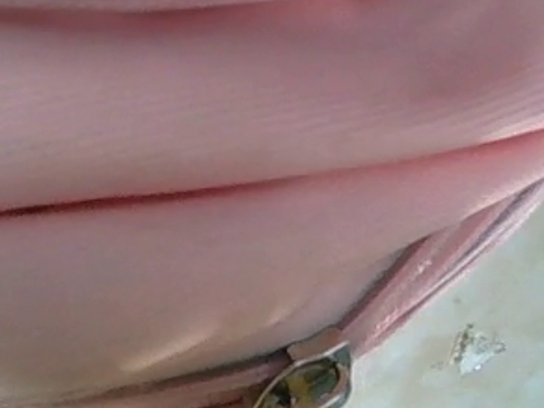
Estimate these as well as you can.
Which of the two, the spot at pixel <69, 131> or the spot at pixel <366, 362>, is further from the camera?
The spot at pixel <366, 362> is deeper.

Give me the direct distance from the spot at pixel <360, 213> to the spot at pixel <69, 131>. Report lengths in cm.
Around 3.9 cm, point to point.

depth of the spot at pixel <123, 289>
Report lengths in cm.
About 9.2 cm from the camera.

Tell me the distance from the viewpoint to the spot at pixel <347, 259>. Report lengths in cm.
That's 10.0 cm.

